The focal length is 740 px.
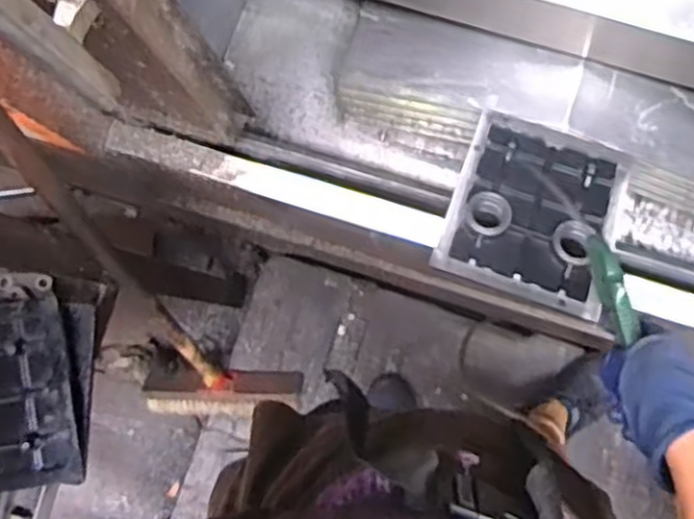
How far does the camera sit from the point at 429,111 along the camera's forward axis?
104.4 centimetres

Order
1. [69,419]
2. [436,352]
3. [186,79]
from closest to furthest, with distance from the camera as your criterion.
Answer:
[186,79]
[69,419]
[436,352]

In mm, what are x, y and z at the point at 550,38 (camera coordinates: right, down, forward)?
(279, -303, 980)

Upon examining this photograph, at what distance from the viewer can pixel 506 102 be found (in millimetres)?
997

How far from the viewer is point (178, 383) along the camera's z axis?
1.372 metres

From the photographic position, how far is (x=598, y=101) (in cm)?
95.8

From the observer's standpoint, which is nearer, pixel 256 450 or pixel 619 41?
pixel 256 450

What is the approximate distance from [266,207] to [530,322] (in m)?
0.442

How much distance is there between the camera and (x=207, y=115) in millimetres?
886

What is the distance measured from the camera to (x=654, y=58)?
0.944 m

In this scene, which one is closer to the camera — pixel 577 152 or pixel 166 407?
pixel 577 152

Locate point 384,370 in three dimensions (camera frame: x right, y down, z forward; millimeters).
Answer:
(71, 200, 1367)

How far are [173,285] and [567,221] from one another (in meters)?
0.749

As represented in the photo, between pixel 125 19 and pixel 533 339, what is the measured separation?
957mm

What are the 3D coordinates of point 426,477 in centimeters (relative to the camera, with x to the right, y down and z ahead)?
(4.5, 12.0, 41.9)

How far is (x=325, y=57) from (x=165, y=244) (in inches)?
23.23

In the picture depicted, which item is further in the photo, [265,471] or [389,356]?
[389,356]

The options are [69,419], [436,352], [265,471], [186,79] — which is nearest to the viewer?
[265,471]

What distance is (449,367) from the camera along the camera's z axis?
135.9cm

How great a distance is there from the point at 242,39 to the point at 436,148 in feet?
1.216

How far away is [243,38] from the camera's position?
120.6 centimetres

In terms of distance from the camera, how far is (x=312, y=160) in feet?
3.428

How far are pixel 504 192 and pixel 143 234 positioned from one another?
790 millimetres
